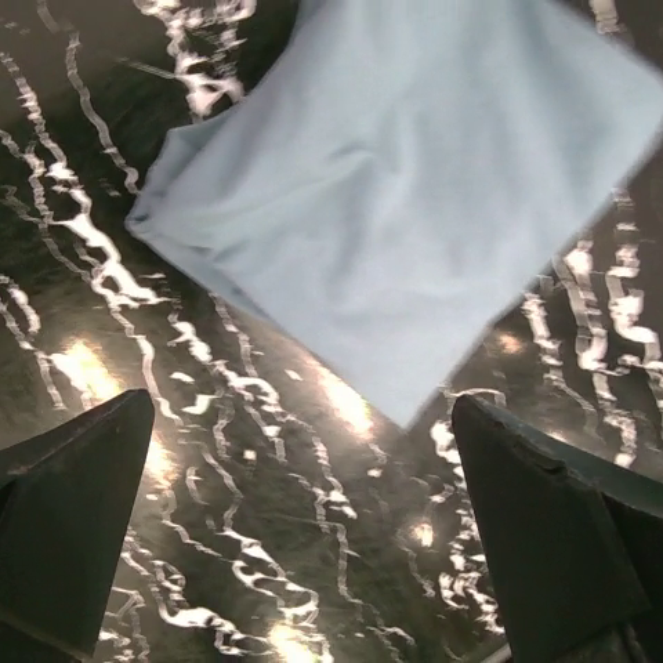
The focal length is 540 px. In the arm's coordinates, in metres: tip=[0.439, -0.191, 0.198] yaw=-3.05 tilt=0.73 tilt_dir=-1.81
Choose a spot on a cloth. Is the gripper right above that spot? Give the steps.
Cloth: pixel (427, 145)
Going straight down, the gripper lands at: (216, 314)
Error right in the picture ≈ 0.111 m
Error up in the picture ≈ 0.097 m
Picture right, in the arm's axes = (cos(yaw), sin(yaw)) = (cos(-3.05), sin(-3.05)) = (-0.996, -0.091)
Picture up, in the arm's axes = (-sin(yaw), cos(yaw)) = (0.091, -0.996)
Move = error right · picture right + error up · picture up = 0.111 · (-0.996, -0.091) + 0.097 · (0.091, -0.996) = (-0.102, -0.107) m
Goal = tip + move = (0.439, -0.191) + (-0.102, -0.107) = (0.337, -0.298) m
Distance to move = √((-0.102)² + (-0.107)²) = 0.148 m
Lined up (within 0.02 m)? 0.148 ≥ 0.02, so no
